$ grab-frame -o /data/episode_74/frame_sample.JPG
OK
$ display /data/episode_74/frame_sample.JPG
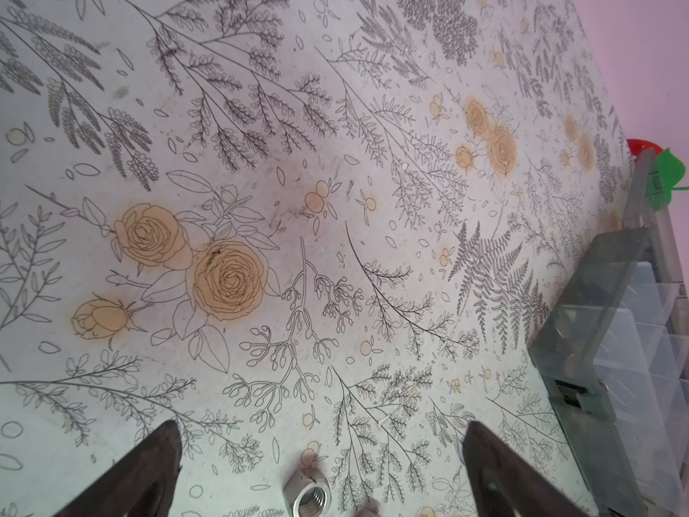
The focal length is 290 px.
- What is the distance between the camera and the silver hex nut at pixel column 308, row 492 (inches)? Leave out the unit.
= 6.3
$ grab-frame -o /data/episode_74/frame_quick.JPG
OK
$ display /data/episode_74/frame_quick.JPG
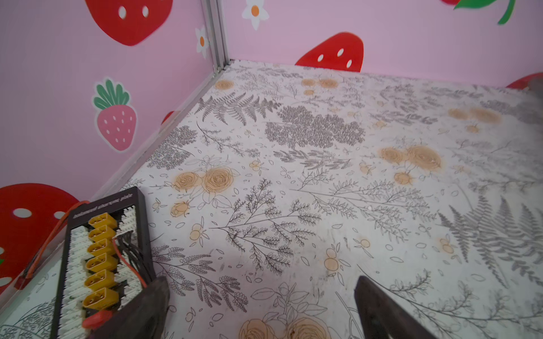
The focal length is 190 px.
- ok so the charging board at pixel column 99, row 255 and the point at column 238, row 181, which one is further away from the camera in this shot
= point at column 238, row 181
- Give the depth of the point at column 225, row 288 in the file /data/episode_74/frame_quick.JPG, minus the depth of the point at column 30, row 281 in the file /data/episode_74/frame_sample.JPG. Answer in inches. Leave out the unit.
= 2.5
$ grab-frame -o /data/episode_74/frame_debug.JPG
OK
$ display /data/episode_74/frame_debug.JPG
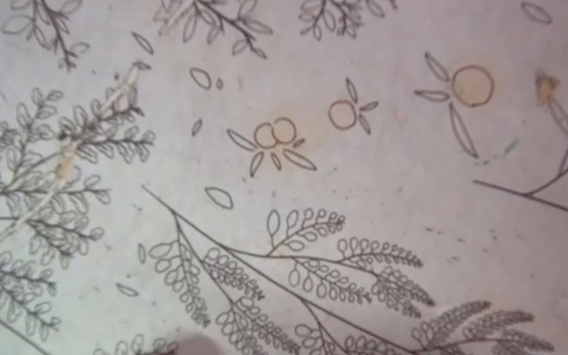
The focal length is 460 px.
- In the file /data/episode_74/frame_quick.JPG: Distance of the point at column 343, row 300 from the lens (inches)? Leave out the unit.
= 6.4
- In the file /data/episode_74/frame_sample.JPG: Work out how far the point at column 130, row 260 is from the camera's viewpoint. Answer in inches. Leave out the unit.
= 5.0
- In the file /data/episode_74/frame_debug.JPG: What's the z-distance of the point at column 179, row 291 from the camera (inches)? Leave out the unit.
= 3.8
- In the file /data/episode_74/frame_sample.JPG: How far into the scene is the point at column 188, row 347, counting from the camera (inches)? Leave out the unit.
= 5.4
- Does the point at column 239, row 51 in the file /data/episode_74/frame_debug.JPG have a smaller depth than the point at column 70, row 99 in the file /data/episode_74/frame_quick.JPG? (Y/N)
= Y
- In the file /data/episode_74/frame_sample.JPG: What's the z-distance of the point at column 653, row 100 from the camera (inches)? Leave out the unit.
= 16.9
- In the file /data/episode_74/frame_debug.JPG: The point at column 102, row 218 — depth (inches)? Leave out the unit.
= 4.0
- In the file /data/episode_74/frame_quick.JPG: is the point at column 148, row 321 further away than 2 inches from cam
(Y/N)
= Y
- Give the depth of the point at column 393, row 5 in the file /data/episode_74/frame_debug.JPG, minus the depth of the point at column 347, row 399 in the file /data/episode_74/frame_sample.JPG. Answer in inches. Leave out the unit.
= -3.2
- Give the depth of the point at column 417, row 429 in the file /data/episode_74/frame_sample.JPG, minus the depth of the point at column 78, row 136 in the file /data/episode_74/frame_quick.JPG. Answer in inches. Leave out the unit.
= -1.4
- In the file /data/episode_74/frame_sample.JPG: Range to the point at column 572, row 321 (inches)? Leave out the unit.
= 11.5
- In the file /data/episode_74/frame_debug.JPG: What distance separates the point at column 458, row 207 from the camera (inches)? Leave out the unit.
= 3.7
